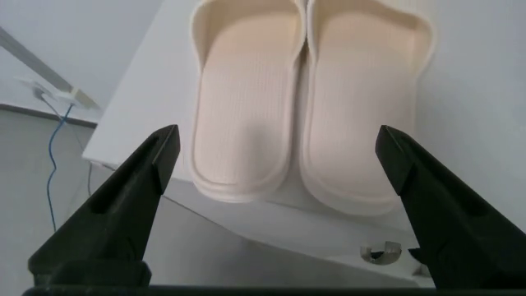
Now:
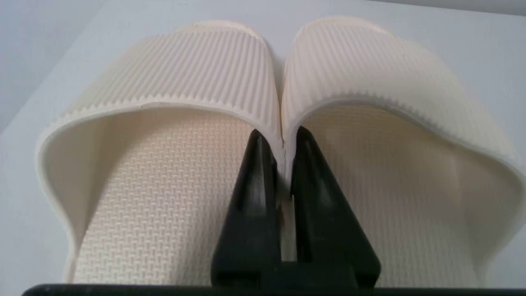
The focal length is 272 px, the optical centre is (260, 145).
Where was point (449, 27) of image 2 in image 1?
out of view
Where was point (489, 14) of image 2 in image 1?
out of view
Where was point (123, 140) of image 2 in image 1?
[220, 24]
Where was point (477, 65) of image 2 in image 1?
out of view
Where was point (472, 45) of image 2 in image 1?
out of view
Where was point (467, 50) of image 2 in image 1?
out of view
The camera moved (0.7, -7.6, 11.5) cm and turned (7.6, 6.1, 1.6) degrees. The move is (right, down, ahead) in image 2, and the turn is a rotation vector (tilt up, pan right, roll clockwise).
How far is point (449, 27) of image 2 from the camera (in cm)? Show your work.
In image 1: out of view, so can't triangulate
Depth: about 20.9 cm
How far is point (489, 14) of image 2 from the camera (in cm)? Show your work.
In image 1: out of view, so can't triangulate
Depth: about 21.4 cm
